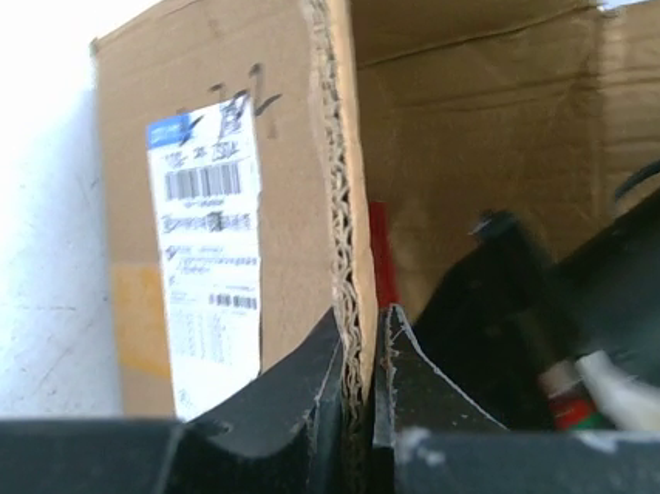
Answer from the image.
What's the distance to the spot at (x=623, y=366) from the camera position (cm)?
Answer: 15.8 cm
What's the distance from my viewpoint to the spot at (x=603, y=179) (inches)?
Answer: 10.1 in
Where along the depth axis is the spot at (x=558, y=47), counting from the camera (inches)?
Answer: 10.6 in
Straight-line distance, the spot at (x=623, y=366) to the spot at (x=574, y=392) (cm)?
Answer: 1.8 cm
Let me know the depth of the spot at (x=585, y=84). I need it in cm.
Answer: 26.1 cm
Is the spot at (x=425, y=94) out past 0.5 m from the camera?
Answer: no
